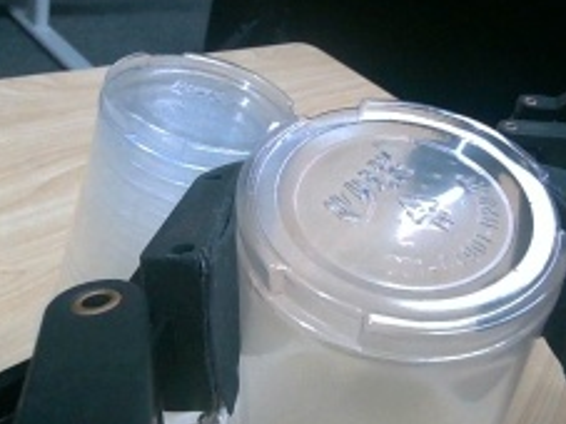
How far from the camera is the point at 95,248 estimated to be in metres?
0.144

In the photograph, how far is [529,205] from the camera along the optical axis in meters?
0.081

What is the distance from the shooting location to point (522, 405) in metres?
0.331

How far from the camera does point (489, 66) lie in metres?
1.082

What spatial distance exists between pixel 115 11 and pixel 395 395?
85.50 inches

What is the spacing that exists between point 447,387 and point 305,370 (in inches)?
0.76

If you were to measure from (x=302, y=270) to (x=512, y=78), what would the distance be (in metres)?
1.119

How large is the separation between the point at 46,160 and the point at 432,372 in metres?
0.370

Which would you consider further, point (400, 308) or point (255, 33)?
point (255, 33)

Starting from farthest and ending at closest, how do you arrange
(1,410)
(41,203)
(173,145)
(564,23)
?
(564,23) > (41,203) > (173,145) > (1,410)

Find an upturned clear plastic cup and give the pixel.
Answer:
(390, 263)

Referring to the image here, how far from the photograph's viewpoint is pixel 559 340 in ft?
0.279

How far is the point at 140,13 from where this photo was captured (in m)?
2.069

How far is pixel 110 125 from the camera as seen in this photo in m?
0.126

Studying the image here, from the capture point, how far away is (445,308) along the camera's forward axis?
7.0cm

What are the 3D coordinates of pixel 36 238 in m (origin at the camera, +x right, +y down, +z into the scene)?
(-0.143, 0.015, 0.333)

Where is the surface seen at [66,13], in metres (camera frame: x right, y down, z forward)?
(-0.729, -0.674, 1.883)

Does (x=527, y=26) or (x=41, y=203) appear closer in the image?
(x=41, y=203)
